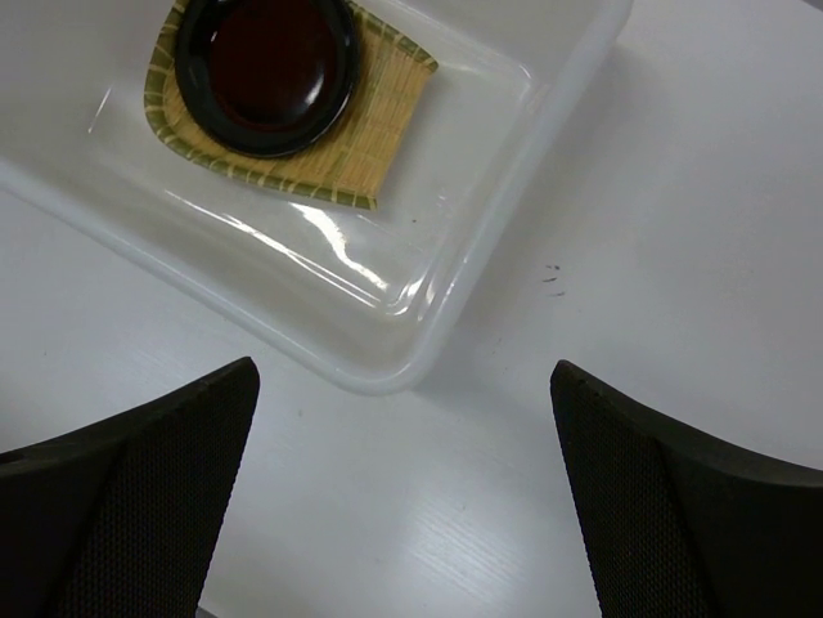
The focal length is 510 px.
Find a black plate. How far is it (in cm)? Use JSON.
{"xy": [266, 77], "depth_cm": 38.9}
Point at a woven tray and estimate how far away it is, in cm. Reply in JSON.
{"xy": [341, 170], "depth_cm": 38.9}
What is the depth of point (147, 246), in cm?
30.2
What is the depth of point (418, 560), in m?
0.423
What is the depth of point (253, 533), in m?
0.431
